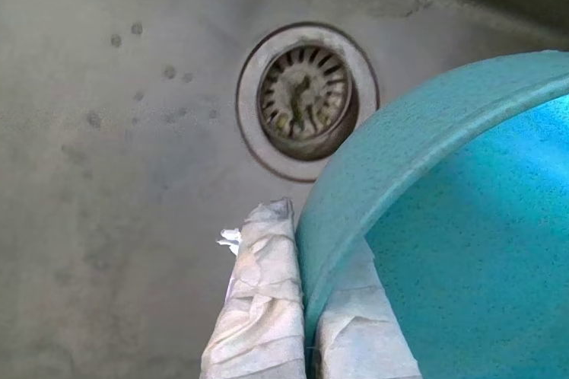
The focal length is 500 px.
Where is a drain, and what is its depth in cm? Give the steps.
Location: (308, 87)
Edge pixels: (252, 152), (349, 39)
Span in pixels = sqrt((349 - 252)**2 + (152 - 39)**2) = 149 px
True span ~ 11.4 cm
Depth = focal length * true span / span in pixels = 500 * 11.4 / 149 = 38.3 cm
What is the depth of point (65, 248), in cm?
33.8
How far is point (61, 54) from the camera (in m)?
0.318
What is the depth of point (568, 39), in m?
0.420
